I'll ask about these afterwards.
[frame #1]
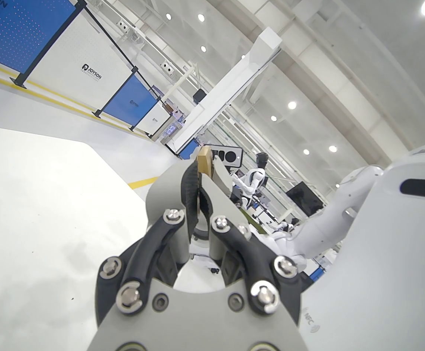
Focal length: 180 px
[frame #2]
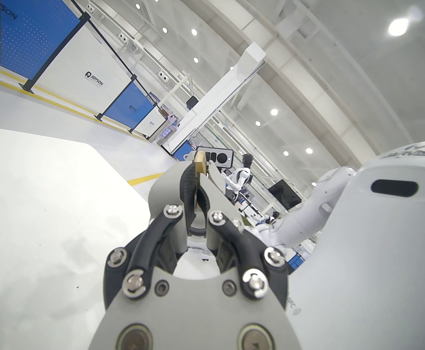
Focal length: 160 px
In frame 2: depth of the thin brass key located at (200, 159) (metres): 0.14
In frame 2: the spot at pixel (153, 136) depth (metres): 5.12
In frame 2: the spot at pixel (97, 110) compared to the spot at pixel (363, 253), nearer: spot at pixel (363, 253)
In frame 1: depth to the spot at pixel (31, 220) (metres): 0.29
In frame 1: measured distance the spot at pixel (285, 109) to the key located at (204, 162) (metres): 5.76
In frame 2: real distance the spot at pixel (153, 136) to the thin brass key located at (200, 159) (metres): 5.38
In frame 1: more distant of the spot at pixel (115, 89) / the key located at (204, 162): spot at pixel (115, 89)
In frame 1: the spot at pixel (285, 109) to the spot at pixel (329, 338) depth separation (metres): 4.97
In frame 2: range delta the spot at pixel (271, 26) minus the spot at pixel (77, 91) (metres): 0.88
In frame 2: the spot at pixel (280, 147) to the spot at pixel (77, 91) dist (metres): 6.05
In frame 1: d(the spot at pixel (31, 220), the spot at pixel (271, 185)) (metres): 6.27
